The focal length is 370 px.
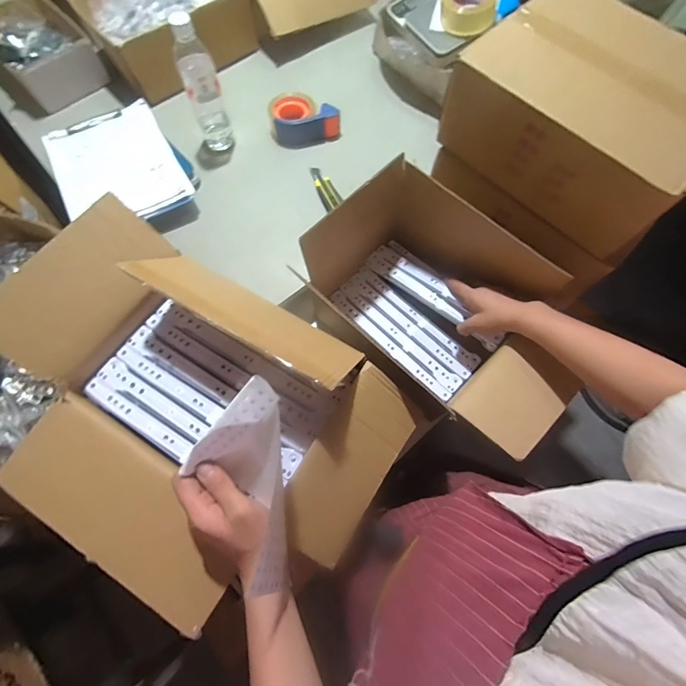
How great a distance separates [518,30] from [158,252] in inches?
22.68

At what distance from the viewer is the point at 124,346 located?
51.7cm

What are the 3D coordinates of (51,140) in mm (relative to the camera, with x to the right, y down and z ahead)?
(-591, -410, 745)

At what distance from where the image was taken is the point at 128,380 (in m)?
0.499

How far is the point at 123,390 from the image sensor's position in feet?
1.616

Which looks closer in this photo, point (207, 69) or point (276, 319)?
point (276, 319)

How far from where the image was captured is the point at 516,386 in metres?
0.582

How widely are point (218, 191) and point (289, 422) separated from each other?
53.2cm

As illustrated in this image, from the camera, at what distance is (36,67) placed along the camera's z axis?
771 millimetres

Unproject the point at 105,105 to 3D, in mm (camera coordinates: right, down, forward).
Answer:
(-543, -544, 840)

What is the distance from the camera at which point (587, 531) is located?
0.230 meters

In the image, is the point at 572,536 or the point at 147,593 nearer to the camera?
the point at 572,536

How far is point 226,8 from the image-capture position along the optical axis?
842 mm

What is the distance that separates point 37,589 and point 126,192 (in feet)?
3.384

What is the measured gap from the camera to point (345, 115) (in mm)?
829

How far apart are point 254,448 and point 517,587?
10.56 inches

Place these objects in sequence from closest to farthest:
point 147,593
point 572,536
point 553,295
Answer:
point 572,536, point 147,593, point 553,295

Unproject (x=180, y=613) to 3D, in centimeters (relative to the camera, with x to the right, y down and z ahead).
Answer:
(-17.7, 29.4, 39.9)

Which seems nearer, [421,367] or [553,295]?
[553,295]

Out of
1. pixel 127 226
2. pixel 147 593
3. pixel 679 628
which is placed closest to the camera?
pixel 679 628

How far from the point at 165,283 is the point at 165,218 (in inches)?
13.50

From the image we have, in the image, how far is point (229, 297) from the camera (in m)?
0.473

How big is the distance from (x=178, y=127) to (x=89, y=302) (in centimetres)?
48.7
